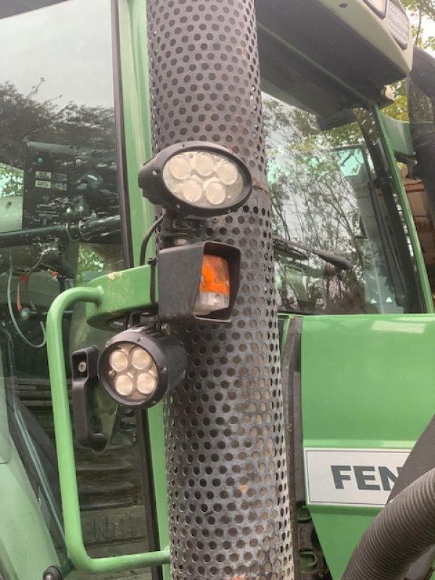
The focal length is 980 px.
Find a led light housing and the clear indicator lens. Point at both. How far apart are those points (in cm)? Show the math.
Led light housing: at (196, 179), depth ≈ 138.3 cm
Clear indicator lens: at (204, 178), depth ≈ 138.5 cm
Difference in the image plane ≈ 1.0 cm
Depth difference = 138.5 - 138.3 = 0.2 cm
Distance = sqrt(difference in the image plane^2 + depth difference^2) = sqrt(1.0^2 + 0.2^2) = 1.0 cm
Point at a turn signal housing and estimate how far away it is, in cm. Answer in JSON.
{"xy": [198, 282], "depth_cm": 133.9}
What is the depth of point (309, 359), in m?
1.88
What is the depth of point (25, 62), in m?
2.03
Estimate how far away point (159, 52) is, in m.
1.49
